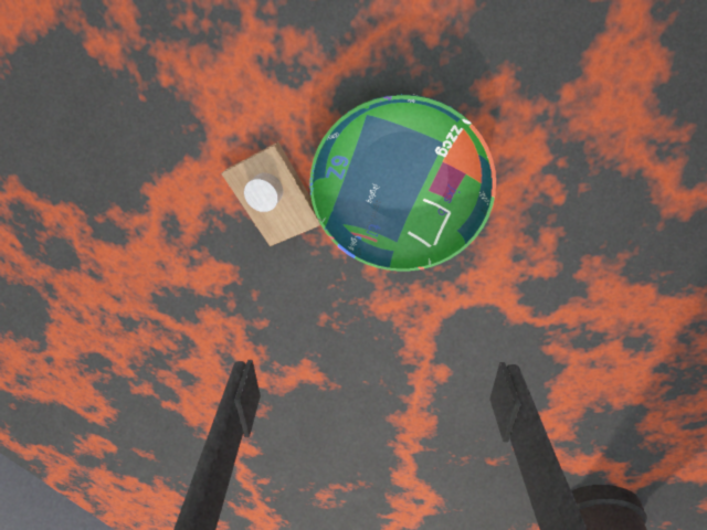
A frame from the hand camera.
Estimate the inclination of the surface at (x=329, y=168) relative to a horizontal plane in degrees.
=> 44°
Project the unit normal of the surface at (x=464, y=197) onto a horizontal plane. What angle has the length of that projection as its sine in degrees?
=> 33°
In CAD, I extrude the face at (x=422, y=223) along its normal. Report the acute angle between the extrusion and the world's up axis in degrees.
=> 25°
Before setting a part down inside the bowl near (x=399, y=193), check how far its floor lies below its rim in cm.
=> 3.3 cm
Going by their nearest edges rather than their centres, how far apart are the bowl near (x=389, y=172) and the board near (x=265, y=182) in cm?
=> 1.7 cm
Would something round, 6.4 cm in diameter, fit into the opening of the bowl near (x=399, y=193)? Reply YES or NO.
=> YES
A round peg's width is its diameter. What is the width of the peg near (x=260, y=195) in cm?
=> 2.7 cm
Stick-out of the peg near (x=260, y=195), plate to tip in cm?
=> 1.5 cm
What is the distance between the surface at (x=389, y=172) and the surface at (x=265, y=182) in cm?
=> 9.7 cm
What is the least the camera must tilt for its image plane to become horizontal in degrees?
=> 33°
